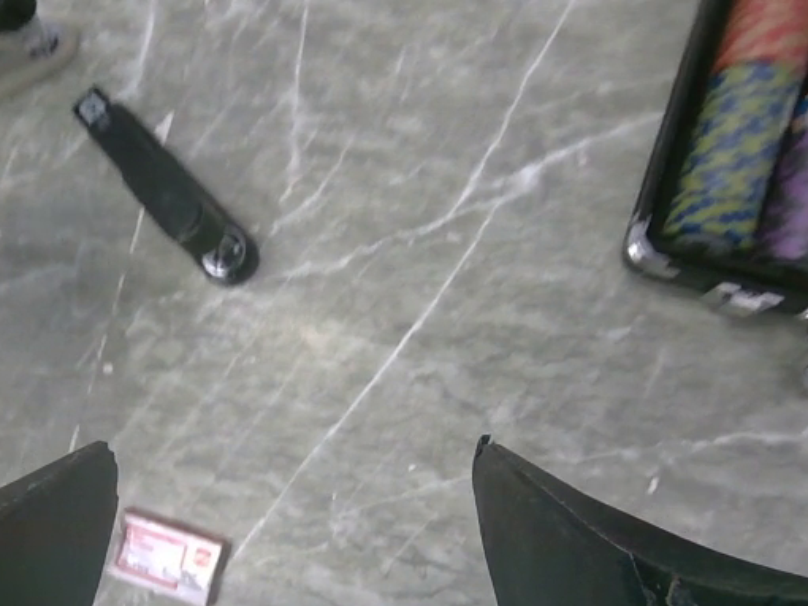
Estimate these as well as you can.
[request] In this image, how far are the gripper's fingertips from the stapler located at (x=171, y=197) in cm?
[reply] 22.5
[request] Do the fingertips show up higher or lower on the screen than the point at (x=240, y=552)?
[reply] higher
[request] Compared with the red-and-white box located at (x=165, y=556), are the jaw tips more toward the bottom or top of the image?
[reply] top
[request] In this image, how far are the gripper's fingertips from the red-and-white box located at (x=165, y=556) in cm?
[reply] 25.2
